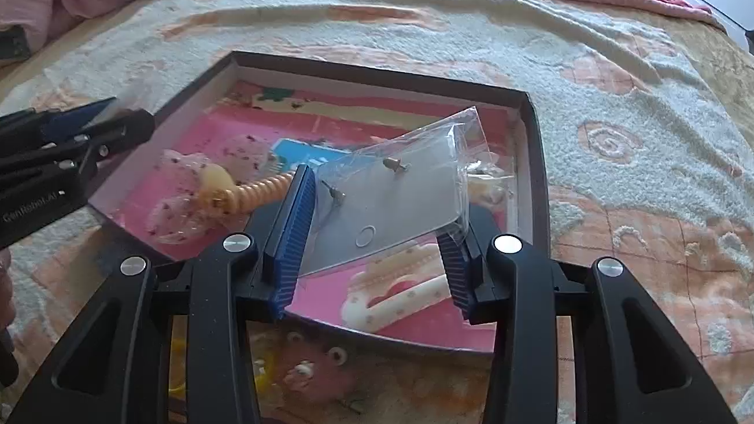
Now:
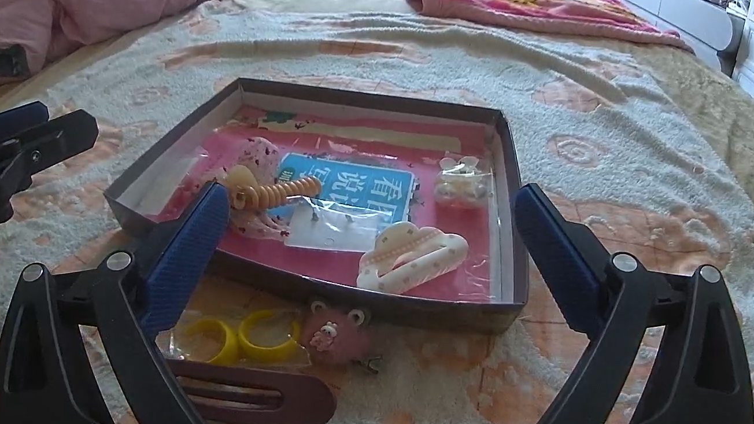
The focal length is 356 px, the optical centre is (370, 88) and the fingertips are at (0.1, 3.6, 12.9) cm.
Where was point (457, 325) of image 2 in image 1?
[455, 363]
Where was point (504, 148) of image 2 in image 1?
[529, 137]
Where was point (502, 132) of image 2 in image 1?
[526, 118]
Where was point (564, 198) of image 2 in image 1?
[594, 202]
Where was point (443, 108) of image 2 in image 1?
[460, 88]
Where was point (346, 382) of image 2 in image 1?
[325, 418]
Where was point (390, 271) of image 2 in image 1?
[381, 299]
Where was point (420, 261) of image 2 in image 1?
[417, 290]
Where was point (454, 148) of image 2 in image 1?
[471, 135]
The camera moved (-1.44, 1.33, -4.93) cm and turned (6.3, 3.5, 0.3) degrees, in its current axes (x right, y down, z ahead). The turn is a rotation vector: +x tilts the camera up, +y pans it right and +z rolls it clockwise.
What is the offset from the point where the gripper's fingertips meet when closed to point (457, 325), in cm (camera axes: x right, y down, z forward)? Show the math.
Match in image 1: (455, 363)
Lens distortion: too large to triangulate
Depth: about 16.7 cm
Right of the camera: about 5.0 cm
Down from the camera: about 13.7 cm
From the fingertips = (right, down, depth) - fingertips = (5.0, 13.7, 16.7) - (0.1, 3.6, 12.9) = (4.9, 10.1, 3.8) cm
Would closing now pinch that exact spot? no
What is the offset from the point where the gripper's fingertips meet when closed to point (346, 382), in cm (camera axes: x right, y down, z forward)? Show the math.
Match in image 1: (325, 418)
Lens distortion: too large to triangulate
Depth: about 14.3 cm
Right of the camera: about -1.3 cm
Down from the camera: about 15.9 cm
From the fingertips = (right, down, depth) - fingertips = (-1.3, 15.9, 14.3) - (0.1, 3.6, 12.9) = (-1.4, 12.3, 1.4) cm
Would closing now pinch that exact spot? no
